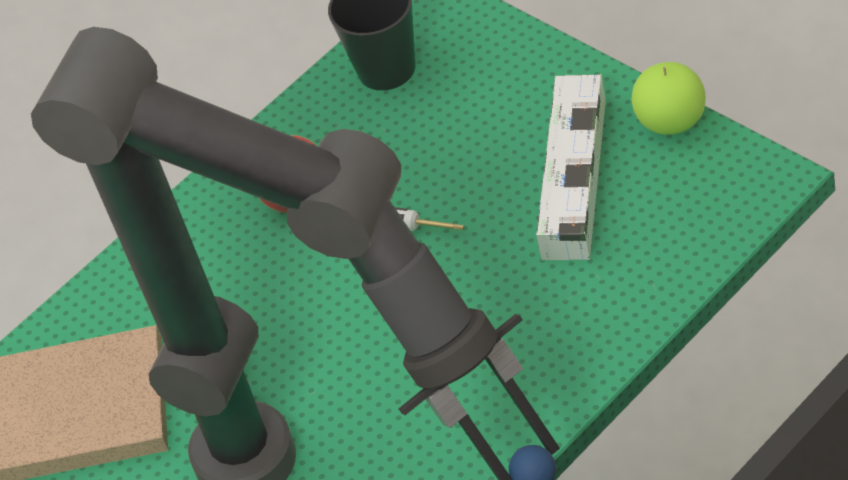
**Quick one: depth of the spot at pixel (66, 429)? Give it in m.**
2.23 m.

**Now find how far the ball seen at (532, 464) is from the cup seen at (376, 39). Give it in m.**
0.55 m.

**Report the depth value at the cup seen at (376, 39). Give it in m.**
2.39 m.

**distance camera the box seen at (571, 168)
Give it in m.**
2.30 m.

